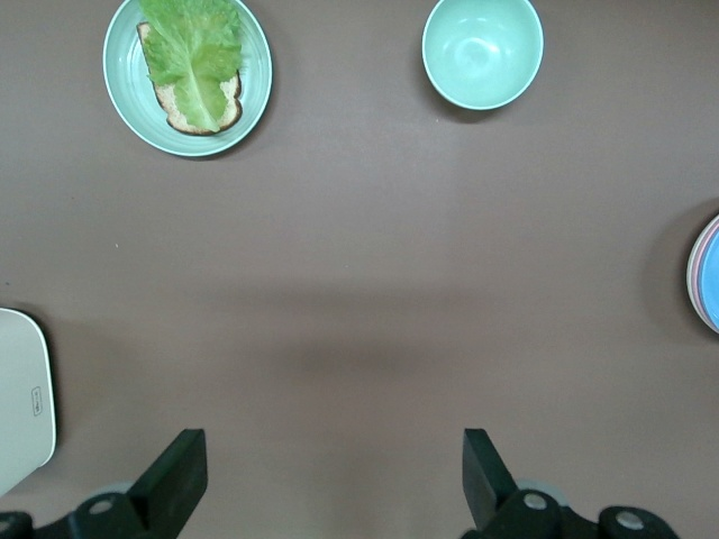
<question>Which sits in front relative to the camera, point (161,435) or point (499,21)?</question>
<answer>Point (499,21).</answer>
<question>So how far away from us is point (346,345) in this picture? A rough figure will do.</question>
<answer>23 inches.</answer>
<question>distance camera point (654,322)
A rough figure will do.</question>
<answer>23 inches.</answer>
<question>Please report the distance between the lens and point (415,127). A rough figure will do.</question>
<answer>21 inches.</answer>
